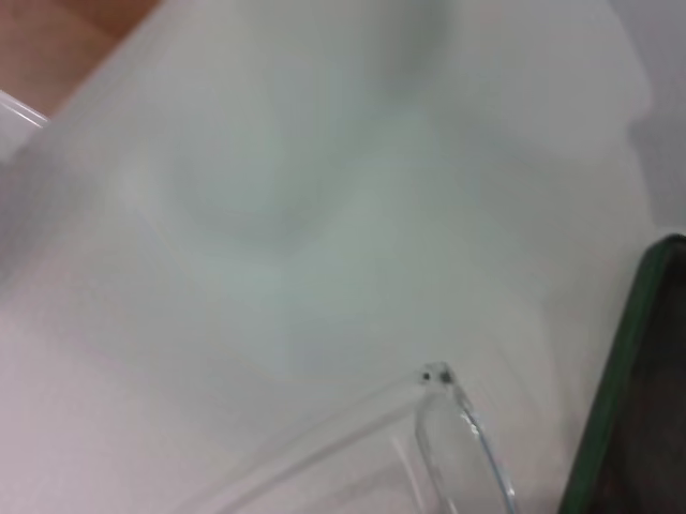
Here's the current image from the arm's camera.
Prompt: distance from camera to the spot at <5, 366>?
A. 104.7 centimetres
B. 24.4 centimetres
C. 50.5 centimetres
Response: B. 24.4 centimetres

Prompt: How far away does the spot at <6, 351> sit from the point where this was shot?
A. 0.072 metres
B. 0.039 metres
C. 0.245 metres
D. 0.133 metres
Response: C. 0.245 metres

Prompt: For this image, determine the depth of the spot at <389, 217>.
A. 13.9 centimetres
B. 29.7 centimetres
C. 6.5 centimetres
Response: B. 29.7 centimetres

